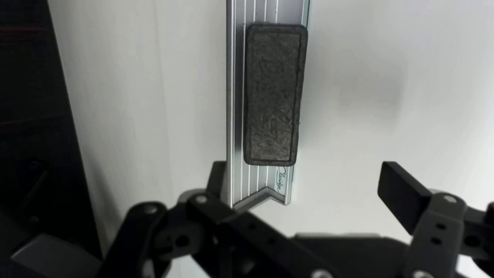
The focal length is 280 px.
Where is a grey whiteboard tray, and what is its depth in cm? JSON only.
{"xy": [254, 183], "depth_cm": 32.3}
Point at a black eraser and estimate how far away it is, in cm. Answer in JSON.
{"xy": [275, 41], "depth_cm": 23.9}
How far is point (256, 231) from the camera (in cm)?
8.9
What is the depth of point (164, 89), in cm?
54.5
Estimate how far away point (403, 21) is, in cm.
22.0
